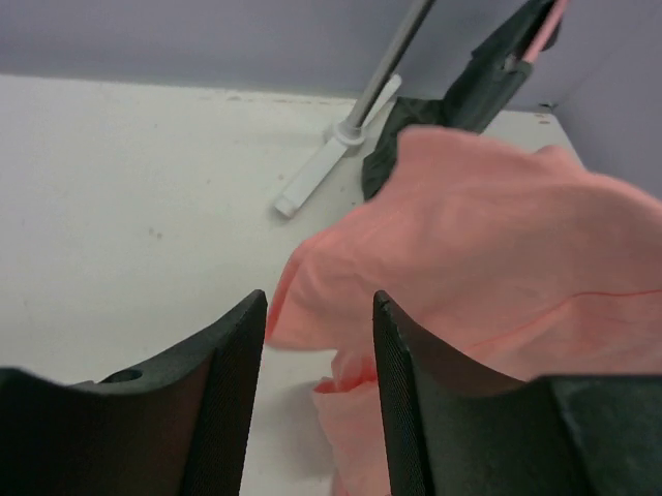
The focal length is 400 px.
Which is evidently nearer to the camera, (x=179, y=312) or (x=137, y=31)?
(x=179, y=312)

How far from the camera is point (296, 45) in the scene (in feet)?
1.98

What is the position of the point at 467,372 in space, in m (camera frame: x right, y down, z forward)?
(0.025, 0.023, 0.077)

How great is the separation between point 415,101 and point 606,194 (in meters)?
0.60

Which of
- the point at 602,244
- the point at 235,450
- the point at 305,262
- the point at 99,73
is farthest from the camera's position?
the point at 99,73

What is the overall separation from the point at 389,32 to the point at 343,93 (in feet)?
0.39

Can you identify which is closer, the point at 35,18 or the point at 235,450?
the point at 235,450

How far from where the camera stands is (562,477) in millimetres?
35

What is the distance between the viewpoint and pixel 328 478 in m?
0.41

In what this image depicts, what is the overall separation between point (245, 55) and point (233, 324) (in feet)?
1.96

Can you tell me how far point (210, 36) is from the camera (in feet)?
1.84

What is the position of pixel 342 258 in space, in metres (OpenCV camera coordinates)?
(0.003, 0.004, 0.229)

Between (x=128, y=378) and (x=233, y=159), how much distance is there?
51.7 cm

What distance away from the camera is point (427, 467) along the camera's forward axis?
0.241 feet

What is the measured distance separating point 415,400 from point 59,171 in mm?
533

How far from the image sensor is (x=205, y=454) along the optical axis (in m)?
0.08

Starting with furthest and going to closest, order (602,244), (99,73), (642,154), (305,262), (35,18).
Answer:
(642,154)
(99,73)
(35,18)
(305,262)
(602,244)

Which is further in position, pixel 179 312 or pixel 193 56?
pixel 193 56

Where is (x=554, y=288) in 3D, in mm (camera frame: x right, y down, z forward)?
(110, 19, 202)

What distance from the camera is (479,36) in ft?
2.19

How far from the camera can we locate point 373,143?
0.65 meters

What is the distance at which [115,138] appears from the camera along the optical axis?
511mm

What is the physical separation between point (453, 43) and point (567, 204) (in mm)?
610
